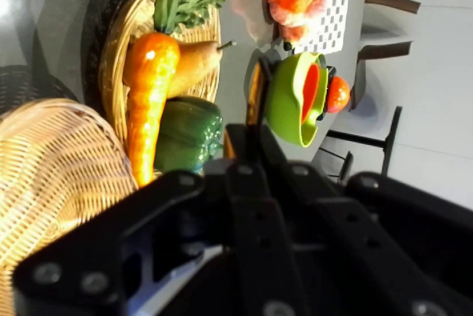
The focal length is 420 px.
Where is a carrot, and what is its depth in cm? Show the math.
Pixel: (153, 57)
Opposite edges: (130, 161), (158, 32)
Size in pixels = sqrt((158 - 130)^2 + (161 - 32)^2) = 132 px
Physical size ≈ 10.9 cm
Distance from the camera = focal length * physical size / size in pixels = 420 * 10.9 / 132 = 34.7 cm
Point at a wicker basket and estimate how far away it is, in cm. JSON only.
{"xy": [41, 172], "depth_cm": 34.4}
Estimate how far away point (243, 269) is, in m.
0.08
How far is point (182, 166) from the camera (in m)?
0.40
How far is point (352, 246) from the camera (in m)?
0.09
